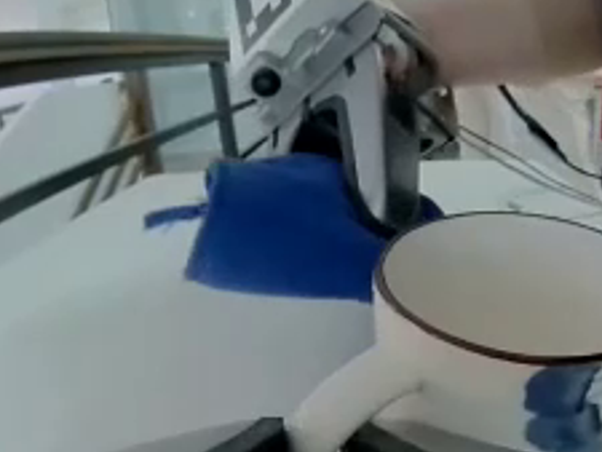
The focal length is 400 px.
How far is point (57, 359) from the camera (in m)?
0.235
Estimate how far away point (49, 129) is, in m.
2.250
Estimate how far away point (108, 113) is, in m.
2.807
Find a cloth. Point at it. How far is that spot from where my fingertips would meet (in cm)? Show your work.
Where the fingertips would meet: at (333, 410), depth ≈ 11.0 cm
Cloth: at (284, 228), depth ≈ 13.5 cm
Ahead = object depth - fingertip depth = 13.5 - 11.0 = 2.5 cm
Right of the fingertips ≈ -1.5 cm
Down from the fingertips ≈ -5.2 cm
Total distance = sqrt(ahead^2 + right^2 + down^2) = sqrt(2.5^2 + (-1.5)^2 + (-5.2)^2) = 6.0 cm
